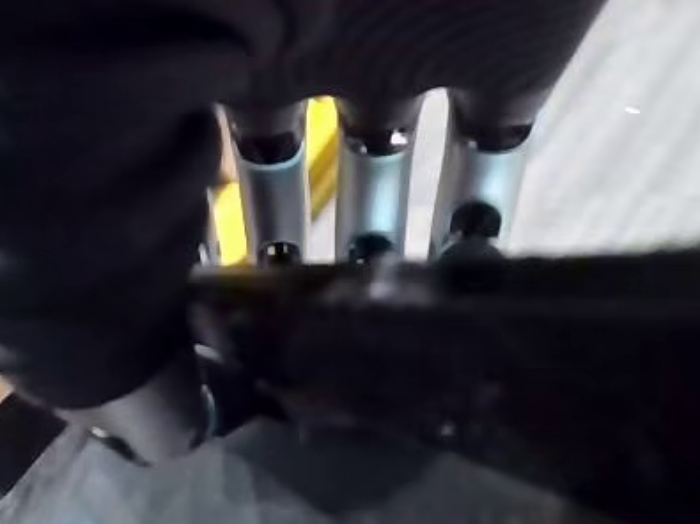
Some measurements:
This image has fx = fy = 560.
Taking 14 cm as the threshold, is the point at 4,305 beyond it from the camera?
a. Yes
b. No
b
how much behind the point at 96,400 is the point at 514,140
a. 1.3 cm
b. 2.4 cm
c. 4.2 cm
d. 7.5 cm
c
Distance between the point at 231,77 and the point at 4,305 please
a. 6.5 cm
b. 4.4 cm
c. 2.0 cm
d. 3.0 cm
b
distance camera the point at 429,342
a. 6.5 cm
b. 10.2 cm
b
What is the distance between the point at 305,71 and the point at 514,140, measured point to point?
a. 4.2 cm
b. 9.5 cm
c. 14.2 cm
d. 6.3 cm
d
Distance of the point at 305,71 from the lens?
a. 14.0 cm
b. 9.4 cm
b
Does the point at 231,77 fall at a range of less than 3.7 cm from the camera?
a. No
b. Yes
a
